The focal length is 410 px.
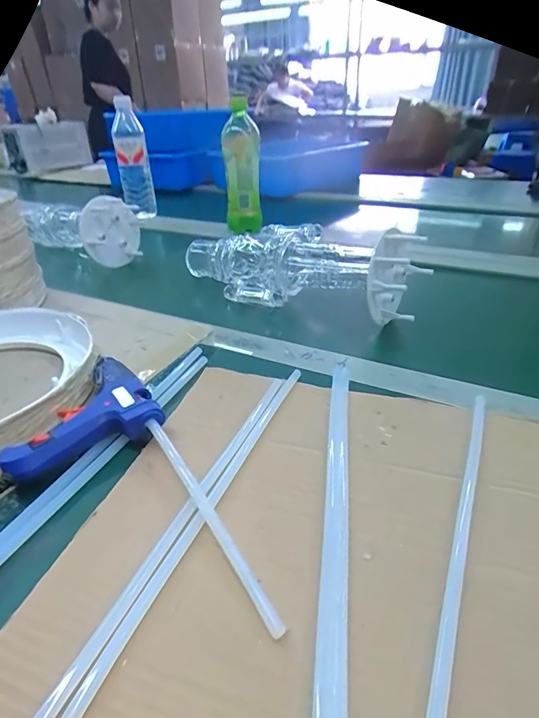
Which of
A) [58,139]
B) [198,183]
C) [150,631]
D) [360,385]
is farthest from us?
[58,139]

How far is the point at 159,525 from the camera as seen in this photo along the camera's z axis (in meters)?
0.247

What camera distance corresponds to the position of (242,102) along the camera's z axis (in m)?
0.699

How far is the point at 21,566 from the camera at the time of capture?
0.231 meters

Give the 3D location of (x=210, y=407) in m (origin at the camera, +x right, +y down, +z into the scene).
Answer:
(-0.049, 0.041, 0.344)

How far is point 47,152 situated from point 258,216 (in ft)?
4.769

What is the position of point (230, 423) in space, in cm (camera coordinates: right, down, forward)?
(-3.2, 5.3, 33.4)

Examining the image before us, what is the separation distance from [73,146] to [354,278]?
181.5cm

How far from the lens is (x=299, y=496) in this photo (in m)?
0.261

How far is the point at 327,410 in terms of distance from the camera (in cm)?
32.6

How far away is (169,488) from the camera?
0.271 meters

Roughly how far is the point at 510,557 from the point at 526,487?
0.056m

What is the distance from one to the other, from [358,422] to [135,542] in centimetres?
17.6

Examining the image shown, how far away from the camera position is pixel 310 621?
196 millimetres

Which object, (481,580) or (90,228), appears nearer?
(481,580)

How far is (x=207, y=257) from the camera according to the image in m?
0.589

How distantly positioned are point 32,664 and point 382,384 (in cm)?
29.6

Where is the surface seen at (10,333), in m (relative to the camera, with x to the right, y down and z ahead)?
(-0.281, -0.027, 0.443)

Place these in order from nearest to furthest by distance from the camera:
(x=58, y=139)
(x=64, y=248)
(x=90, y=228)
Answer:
(x=90, y=228), (x=64, y=248), (x=58, y=139)

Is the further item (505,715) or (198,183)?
(198,183)

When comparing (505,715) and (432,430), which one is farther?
(432,430)

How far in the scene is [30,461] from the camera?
0.269 m

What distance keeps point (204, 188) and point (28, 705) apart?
50.83 inches
